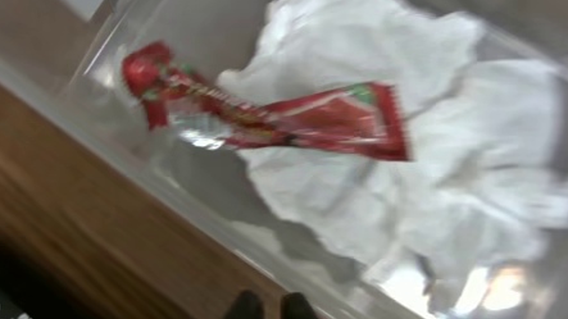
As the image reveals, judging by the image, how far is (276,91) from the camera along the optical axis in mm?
217

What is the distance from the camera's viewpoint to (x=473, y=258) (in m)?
0.194

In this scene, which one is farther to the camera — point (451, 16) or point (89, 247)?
point (89, 247)

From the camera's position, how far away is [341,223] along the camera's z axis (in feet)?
0.727

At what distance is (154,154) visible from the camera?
0.805 ft

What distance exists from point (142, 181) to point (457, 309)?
0.623ft

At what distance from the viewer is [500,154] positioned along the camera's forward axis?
0.668ft

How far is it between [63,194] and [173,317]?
100mm

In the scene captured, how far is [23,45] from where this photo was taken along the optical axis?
23.0 centimetres

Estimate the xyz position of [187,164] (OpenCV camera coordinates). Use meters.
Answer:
(-0.056, 0.003, 0.243)

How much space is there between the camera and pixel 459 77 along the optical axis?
21.5 cm

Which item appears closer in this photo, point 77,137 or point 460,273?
point 460,273

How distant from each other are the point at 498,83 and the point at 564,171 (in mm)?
63

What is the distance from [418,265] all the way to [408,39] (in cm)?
11.8

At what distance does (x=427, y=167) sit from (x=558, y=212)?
2.29 inches

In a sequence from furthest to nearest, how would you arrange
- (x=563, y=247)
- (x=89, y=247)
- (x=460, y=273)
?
(x=89, y=247) > (x=563, y=247) > (x=460, y=273)

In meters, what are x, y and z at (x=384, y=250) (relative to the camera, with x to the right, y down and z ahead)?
(0.049, 0.045, 0.206)

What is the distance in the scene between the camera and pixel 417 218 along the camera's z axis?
0.655 feet

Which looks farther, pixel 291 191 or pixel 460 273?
pixel 291 191

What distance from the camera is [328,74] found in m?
0.213

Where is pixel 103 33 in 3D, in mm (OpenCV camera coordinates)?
(-110, -76, 249)

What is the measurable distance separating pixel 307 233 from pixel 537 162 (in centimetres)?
12.1

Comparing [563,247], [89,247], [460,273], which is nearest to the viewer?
[460,273]
